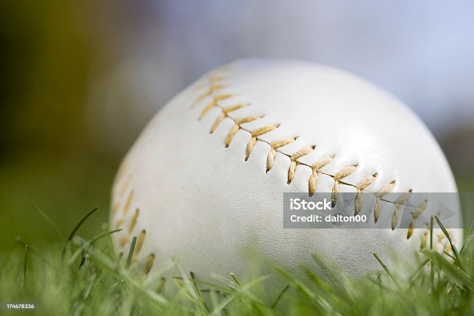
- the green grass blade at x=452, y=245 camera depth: 15.5 cm
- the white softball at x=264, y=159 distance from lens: 16.4 cm
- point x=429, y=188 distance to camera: 17.1 cm
